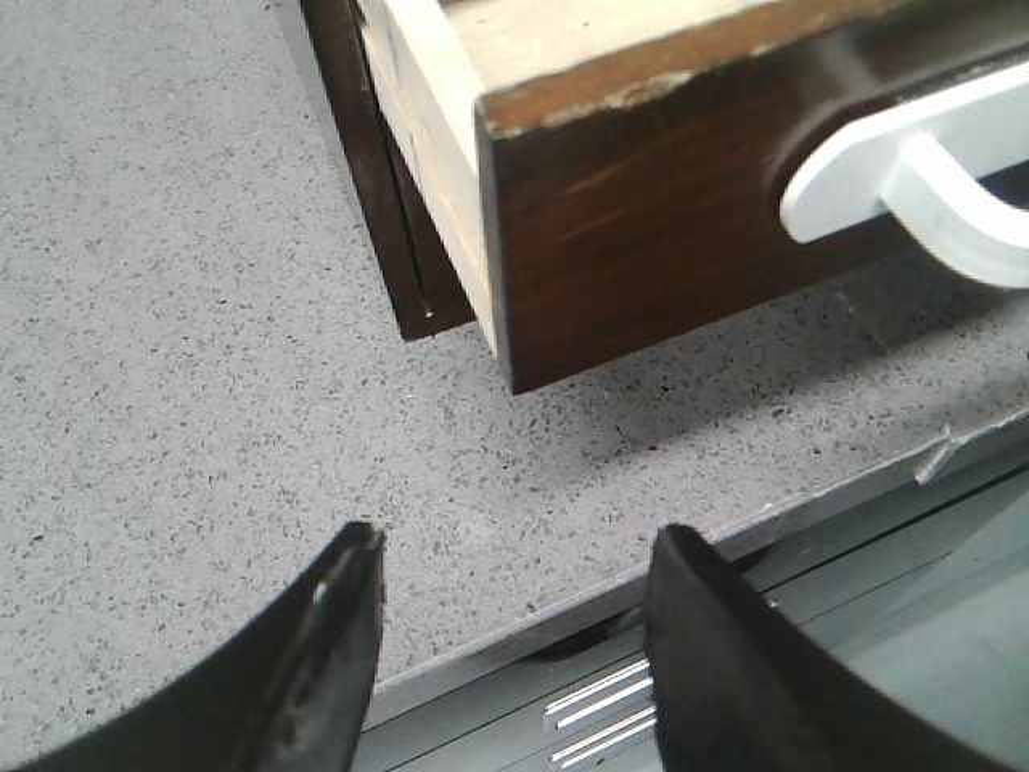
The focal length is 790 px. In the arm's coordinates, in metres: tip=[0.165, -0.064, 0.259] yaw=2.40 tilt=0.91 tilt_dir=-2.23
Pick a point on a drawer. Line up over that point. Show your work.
Drawer: pixel (643, 242)
Where the gripper would land: (543, 717)
Error right in the image ≈ 0.022 m
Error up in the image ≈ 0.058 m
Image right, in the arm's axes = (cos(yaw), sin(yaw)) = (cos(2.40), sin(2.40)) = (-0.737, 0.675)
Image up, in the arm's axes = (-sin(yaw), cos(yaw)) = (-0.675, -0.737)
Move = error right · image right + error up · image up = 0.022 · (-0.737, 0.675) + 0.058 · (-0.675, -0.737) = (-0.055, -0.028) m
Goal = tip + move = (0.165, -0.064) + (-0.055, -0.028) = (0.110, -0.092) m
Distance to move = √((-0.055)² + (-0.028)²) = 0.062 m
Already lined up (within 0.02 m)? 0.062 ≥ 0.02, so no
